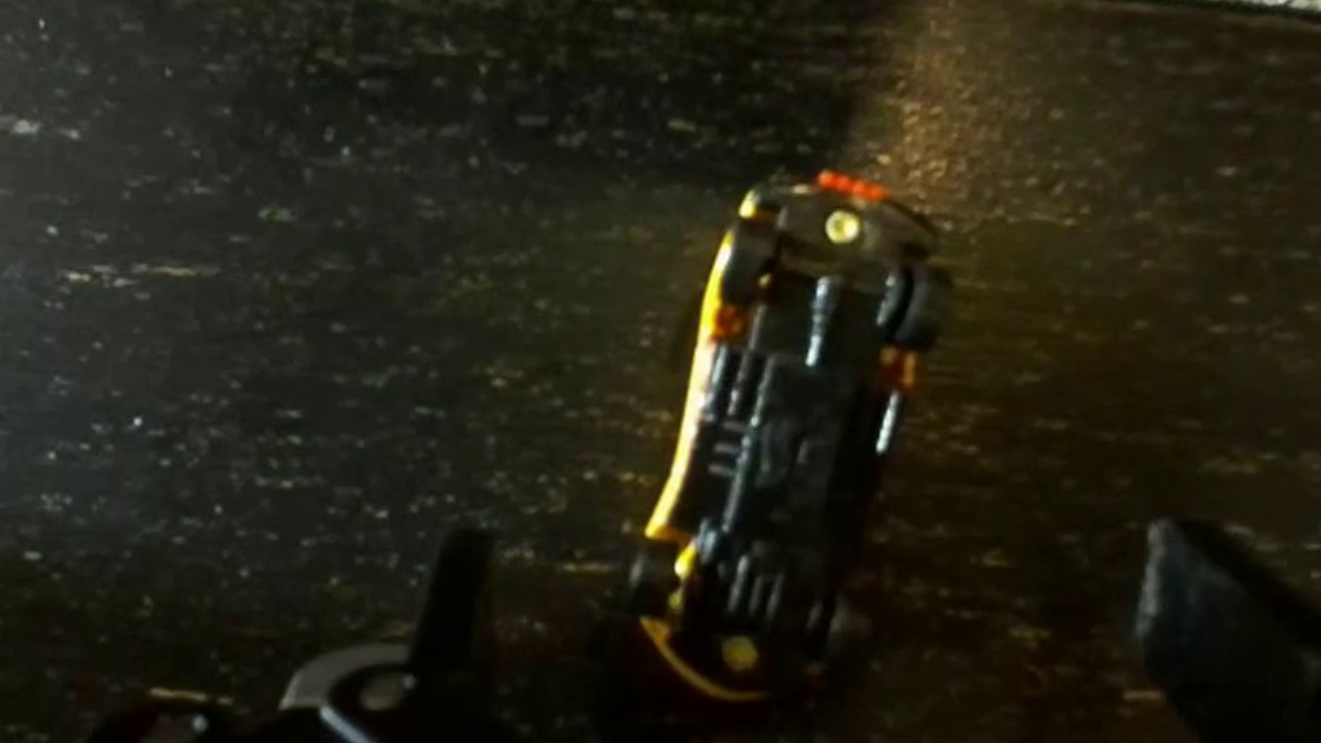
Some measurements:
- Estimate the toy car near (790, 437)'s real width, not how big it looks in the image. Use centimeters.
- Approx. 2.8 centimeters.
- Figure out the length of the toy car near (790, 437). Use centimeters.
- Approx. 7.4 centimeters.
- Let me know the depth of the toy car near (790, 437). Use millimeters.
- Approx. 161 millimeters.
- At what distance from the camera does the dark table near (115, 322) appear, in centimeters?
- Approx. 17.7 centimeters.
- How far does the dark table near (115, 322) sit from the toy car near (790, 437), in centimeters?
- Approx. 9.9 centimeters.
